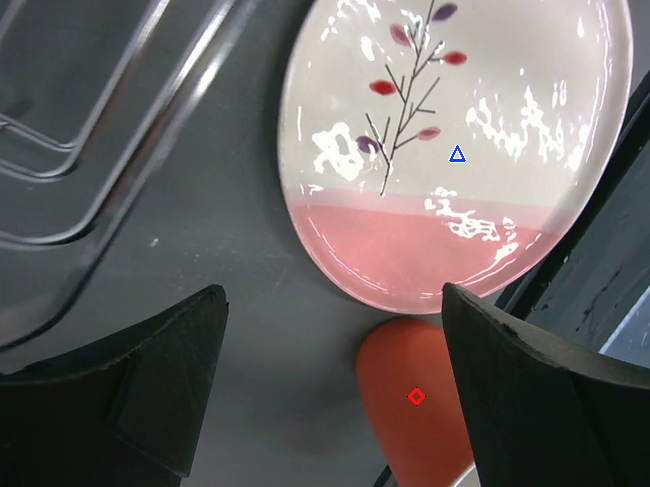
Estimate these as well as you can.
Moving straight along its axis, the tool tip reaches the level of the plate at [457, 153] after 92 millimetres.
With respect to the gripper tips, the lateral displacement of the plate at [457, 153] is 66 millimetres to the right.
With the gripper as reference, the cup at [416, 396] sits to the right.
